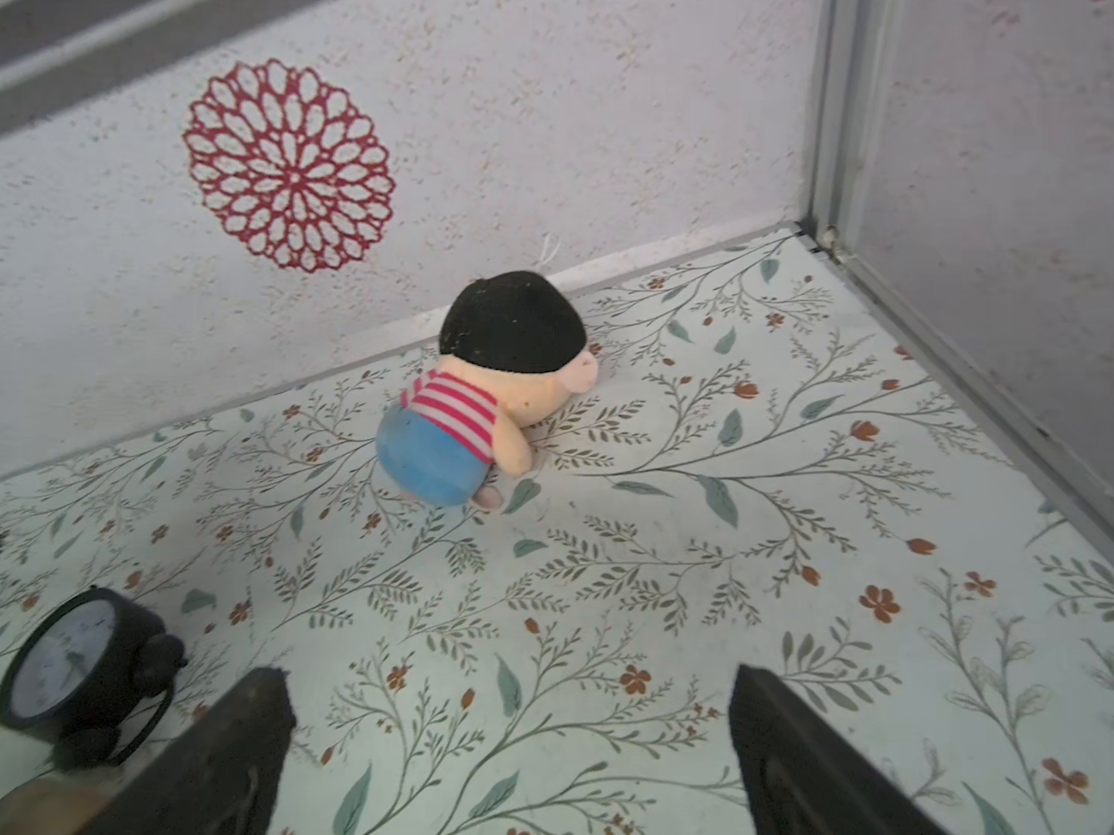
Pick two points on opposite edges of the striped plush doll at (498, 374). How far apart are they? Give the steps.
Physical span ~ 16.4 cm
Edges: (409, 494), (560, 293)
Apparent span = sqrt((560 - 409)**2 + (494 - 293)**2) = 251 px
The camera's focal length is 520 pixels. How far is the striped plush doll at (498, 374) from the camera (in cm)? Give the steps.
Distance from the camera = focal length * physical span / apparent span = 520 * 16.4 / 251 = 34.0 cm
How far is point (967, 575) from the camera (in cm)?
25.5
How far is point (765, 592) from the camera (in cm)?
27.8
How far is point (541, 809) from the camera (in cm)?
24.5
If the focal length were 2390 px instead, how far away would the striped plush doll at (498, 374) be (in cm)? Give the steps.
Distance from the camera = focal length * physical span / apparent span = 2390 * 16.4 / 251 = 156.2 cm
